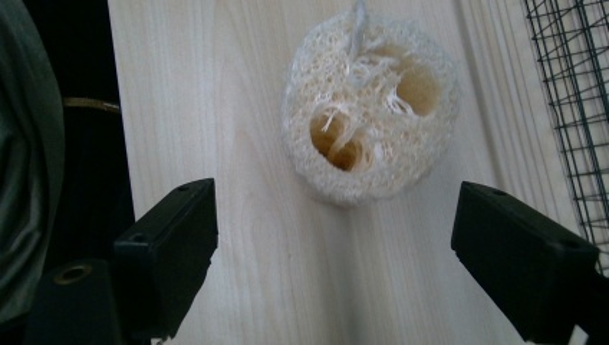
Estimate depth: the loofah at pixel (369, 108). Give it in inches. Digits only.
4
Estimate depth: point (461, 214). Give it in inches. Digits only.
4
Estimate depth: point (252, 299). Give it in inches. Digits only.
7
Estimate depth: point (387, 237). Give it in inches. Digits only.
7
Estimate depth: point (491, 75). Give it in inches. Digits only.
7
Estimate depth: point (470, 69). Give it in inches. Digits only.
7
